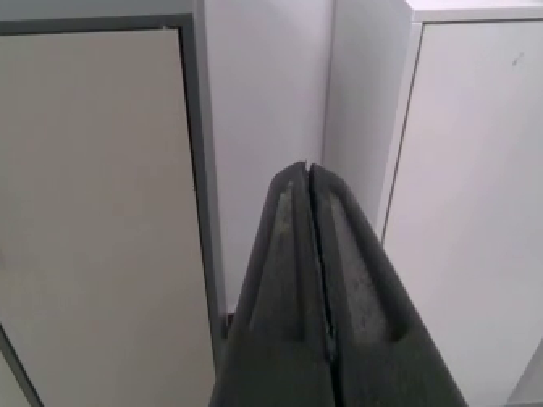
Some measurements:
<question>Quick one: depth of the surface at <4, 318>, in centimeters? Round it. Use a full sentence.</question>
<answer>The surface at <4, 318> sits 51 centimeters from the camera.</answer>
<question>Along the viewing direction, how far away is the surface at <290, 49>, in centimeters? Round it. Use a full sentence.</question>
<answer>From where the picture was taken, the surface at <290, 49> is about 63 centimeters away.</answer>
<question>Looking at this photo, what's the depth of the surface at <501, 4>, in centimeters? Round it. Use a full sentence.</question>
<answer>Along the camera's viewing axis, the surface at <501, 4> is 37 centimeters out.</answer>
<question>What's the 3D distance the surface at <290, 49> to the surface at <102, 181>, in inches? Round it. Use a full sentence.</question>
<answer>The distance of the surface at <290, 49> from the surface at <102, 181> is about 12 inches.</answer>
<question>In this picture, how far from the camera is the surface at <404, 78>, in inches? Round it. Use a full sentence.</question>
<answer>In camera coordinates, the surface at <404, 78> has a depth of 16 inches.</answer>
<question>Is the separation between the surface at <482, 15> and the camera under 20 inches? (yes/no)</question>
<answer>yes</answer>
